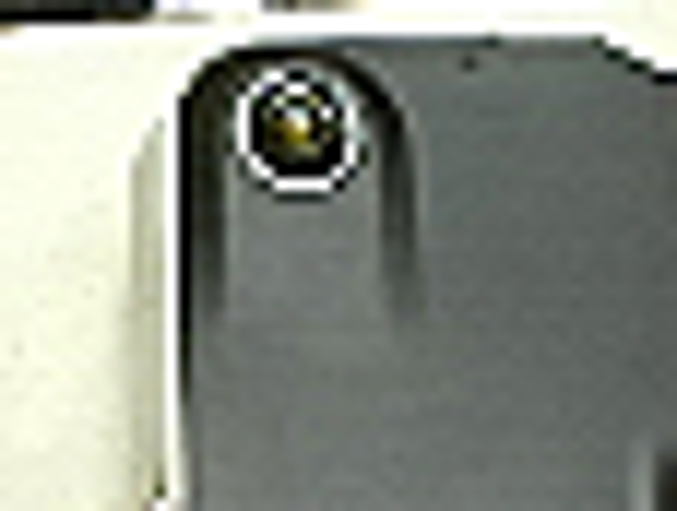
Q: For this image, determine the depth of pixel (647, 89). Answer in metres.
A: 0.495 m
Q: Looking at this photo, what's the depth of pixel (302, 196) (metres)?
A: 0.464 m
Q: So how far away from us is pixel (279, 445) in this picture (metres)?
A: 0.430 m
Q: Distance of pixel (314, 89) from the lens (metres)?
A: 0.468 m
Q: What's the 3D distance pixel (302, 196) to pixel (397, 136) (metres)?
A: 0.050 m
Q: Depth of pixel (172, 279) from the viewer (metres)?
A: 0.452 m
